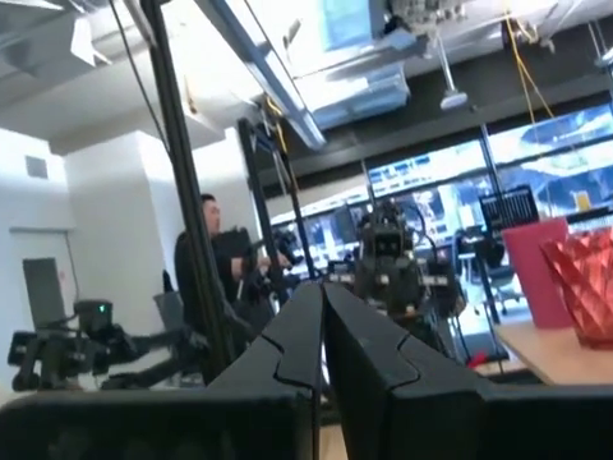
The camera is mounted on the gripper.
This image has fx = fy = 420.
<question>Which of the point at (54, 86) and the point at (565, 157) is at the greater distance from the camera?</question>
<answer>the point at (565, 157)</answer>
<question>What depth would a depth sensor at the camera report for the point at (470, 109)? A rough figure will do.</question>
<answer>4.8 metres</answer>
<question>Hey, which is nearer the camera, the point at (207, 63) or the point at (473, 205)?</question>
<answer>the point at (207, 63)</answer>
<question>Tell me how far into the scene the point at (342, 74) sits, measured from the camera. A rough figure will do.</question>
<answer>4.2 metres</answer>
